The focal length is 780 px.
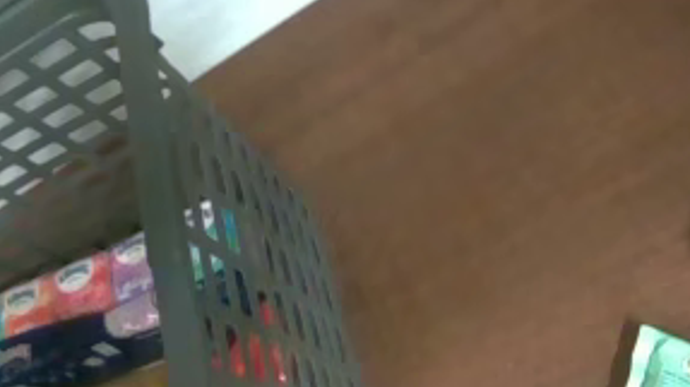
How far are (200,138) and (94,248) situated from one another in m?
0.273

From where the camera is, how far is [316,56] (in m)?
0.669

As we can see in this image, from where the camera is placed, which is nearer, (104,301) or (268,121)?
(104,301)

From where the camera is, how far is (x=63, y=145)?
1.706ft

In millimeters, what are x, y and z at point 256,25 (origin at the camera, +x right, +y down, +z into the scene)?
(-79, -150, 692)

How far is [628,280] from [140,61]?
33.2cm

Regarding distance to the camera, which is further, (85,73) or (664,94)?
(664,94)

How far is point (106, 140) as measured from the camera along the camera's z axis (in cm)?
52.9

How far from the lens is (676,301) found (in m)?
0.483

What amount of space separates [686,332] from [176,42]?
1.514 feet

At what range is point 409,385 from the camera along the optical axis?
54.0cm

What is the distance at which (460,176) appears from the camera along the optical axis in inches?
22.58

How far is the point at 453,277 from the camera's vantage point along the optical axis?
1.810 feet

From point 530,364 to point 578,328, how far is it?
0.039 meters

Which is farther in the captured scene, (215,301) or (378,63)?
(378,63)

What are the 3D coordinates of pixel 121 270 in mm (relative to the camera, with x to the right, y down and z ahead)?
(-164, 56, 571)

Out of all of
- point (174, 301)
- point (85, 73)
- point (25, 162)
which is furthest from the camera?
point (25, 162)

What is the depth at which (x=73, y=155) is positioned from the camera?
532mm

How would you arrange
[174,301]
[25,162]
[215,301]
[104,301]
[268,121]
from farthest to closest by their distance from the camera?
1. [268,121]
2. [104,301]
3. [25,162]
4. [215,301]
5. [174,301]

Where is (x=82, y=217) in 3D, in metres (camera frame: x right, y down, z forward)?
(-0.202, 0.018, 0.599)

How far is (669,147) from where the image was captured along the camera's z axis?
515 mm

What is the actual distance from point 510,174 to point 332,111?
16.3 centimetres

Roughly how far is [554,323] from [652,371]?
70mm
